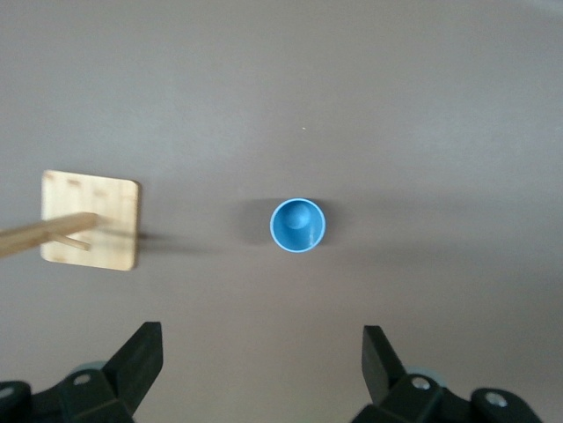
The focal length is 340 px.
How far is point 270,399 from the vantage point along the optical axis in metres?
0.648

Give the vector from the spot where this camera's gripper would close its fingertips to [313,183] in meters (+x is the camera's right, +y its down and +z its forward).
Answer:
(0.061, -0.117, 0.425)

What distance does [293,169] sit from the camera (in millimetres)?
585

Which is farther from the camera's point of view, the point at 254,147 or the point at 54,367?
the point at 54,367

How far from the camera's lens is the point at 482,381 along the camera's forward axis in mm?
642

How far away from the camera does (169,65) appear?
1.838 feet

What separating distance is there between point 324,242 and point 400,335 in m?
0.228

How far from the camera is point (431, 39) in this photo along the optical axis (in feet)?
1.819

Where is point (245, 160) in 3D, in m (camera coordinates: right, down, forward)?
(-0.066, -0.093, 0.583)

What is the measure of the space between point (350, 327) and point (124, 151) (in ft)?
1.666

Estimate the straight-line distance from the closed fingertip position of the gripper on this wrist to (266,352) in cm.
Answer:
50.8

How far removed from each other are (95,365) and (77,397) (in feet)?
2.117

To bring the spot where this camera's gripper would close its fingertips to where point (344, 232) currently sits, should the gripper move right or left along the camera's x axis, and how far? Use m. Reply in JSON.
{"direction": "right", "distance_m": 0.116}

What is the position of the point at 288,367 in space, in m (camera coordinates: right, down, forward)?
(0.007, 0.286, 0.638)

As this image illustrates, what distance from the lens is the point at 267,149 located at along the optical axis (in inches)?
22.85

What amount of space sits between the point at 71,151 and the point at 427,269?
65.5cm

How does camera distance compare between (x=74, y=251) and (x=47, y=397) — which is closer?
(x=47, y=397)

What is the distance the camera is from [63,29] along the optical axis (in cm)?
55.2

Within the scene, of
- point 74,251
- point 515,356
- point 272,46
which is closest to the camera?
point 272,46

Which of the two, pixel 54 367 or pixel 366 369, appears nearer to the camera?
pixel 366 369

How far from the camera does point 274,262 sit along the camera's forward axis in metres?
0.609

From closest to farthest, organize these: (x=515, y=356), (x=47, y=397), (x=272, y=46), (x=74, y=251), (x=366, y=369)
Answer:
(x=47, y=397) → (x=366, y=369) → (x=272, y=46) → (x=74, y=251) → (x=515, y=356)

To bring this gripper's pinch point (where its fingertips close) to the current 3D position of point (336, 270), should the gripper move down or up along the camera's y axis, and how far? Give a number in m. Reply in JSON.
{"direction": "down", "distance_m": 0.037}

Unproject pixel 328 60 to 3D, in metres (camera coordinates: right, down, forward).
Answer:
(0.073, -0.255, 0.559)

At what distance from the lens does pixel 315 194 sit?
1.941 ft

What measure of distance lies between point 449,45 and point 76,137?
64.2 cm

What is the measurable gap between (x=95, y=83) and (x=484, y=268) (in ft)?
2.452
